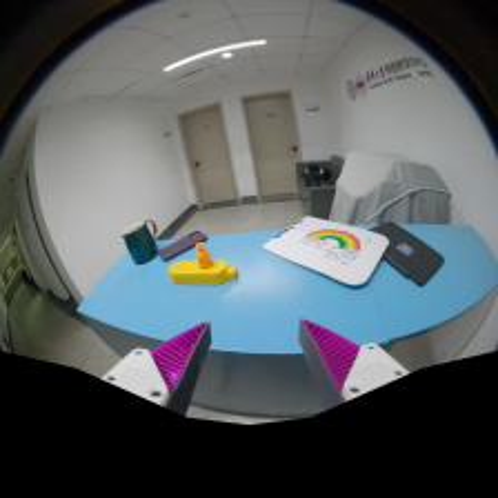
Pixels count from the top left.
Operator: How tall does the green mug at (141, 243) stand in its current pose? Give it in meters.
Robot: 0.114
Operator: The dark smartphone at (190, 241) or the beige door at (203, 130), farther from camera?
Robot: beige door
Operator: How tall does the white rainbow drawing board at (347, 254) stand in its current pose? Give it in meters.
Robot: 0.019
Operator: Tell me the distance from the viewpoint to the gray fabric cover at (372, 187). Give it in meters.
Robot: 0.677
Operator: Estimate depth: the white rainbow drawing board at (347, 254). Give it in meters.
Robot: 0.405
